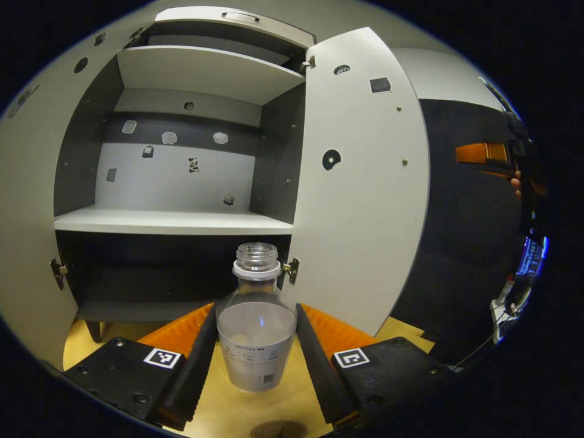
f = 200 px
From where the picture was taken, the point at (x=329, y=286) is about 0.288 meters away.
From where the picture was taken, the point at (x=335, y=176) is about 0.302 meters away.
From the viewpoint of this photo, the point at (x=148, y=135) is 0.381 meters away.
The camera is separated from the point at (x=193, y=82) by 0.371 meters.
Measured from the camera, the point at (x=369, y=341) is 0.084 meters away.
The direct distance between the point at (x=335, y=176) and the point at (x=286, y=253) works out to 0.196 meters.
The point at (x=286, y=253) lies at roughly 0.388 meters from the camera.
